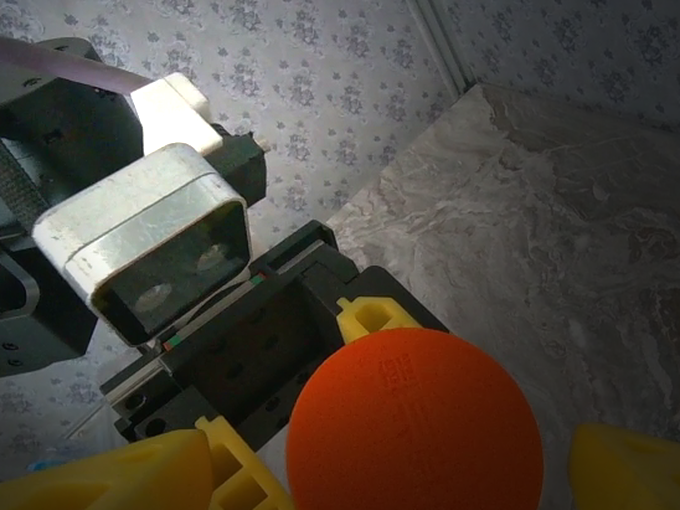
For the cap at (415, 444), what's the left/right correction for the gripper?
right 5 millimeters
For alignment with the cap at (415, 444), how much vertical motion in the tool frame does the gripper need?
up 3 millimeters
